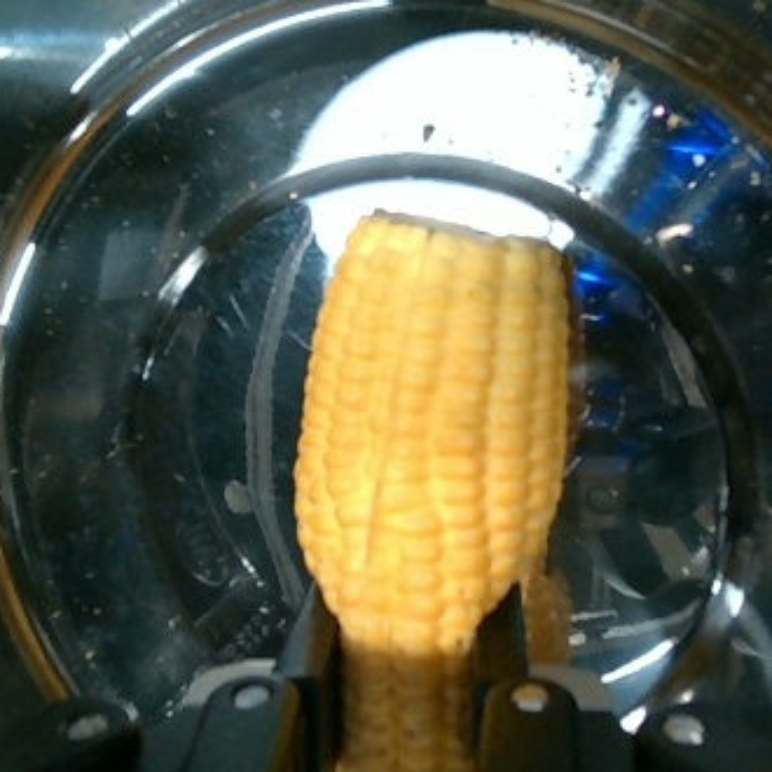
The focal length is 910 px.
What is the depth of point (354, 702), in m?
0.134
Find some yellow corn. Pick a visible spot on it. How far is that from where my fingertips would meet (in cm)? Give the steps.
Where the fingertips would meet: pixel (418, 632), depth ≈ 16.4 cm
Yellow corn: pixel (433, 422), depth ≈ 12.9 cm
Forward = object depth - fingertip depth = 12.9 - 16.4 = -3.5 cm
Right of the fingertips ≈ 0.4 cm
Down from the fingertips ≈ -4.3 cm
Total distance = sqrt(forward^2 + right^2 + down^2) = sqrt((-3.5)^2 + 0.4^2 + (-4.3)^2) = 5.6 cm
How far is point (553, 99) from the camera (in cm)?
17.6
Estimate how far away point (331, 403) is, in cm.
13.4
